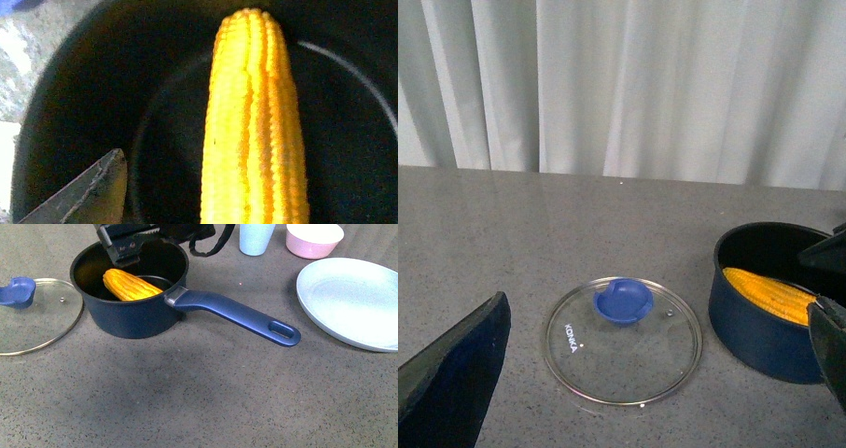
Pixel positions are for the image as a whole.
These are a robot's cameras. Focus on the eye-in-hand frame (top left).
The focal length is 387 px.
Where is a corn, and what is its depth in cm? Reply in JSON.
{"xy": [253, 155], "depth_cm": 16.1}
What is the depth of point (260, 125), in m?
0.166
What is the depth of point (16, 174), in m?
0.146
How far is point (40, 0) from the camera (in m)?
0.226
